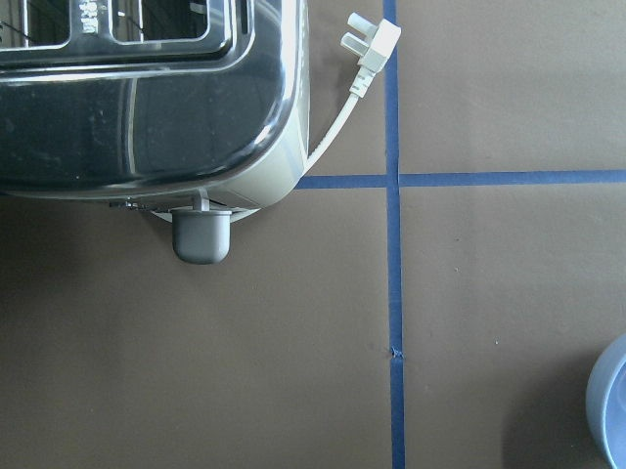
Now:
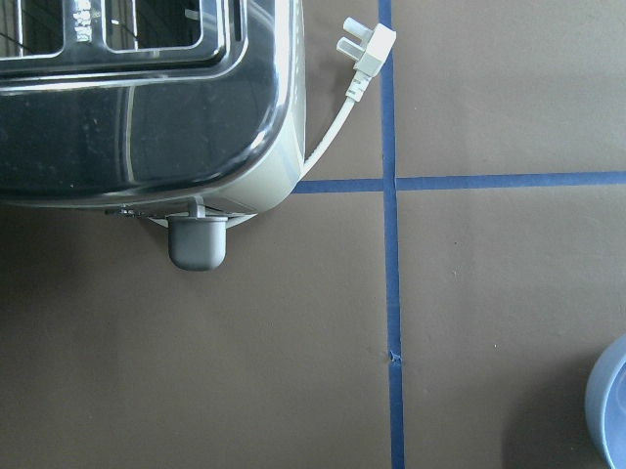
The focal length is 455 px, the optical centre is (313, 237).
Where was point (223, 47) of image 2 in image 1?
[230, 40]
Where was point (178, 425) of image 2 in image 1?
[179, 419]
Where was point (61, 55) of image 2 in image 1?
[67, 46]
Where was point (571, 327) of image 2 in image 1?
[573, 325]
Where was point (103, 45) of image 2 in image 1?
[109, 37]
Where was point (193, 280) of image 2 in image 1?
[195, 275]
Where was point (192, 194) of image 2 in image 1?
[196, 187]
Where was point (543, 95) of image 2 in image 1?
[547, 92]
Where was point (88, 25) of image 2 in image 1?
[94, 17]
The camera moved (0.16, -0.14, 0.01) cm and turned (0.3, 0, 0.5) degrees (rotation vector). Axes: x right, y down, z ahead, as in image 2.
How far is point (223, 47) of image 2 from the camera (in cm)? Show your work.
Same point in image 1: (230, 40)
Lens distortion: small
With the camera's turn undone = (230, 40) rotated by (-0.3, 0, -0.5) degrees = (228, 44)
Shift in x = 228 - 223 = 5 px, too small to triangulate
Depth ≈ 17.0 cm
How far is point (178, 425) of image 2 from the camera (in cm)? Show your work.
Same point in image 1: (179, 419)
Lens distortion: small
With the camera's turn undone = (179, 419) rotated by (-0.3, 0, -0.5) degrees = (180, 423)
Shift in x = 180 - 178 = 2 px, too small to triangulate
Depth ≈ 35.1 cm
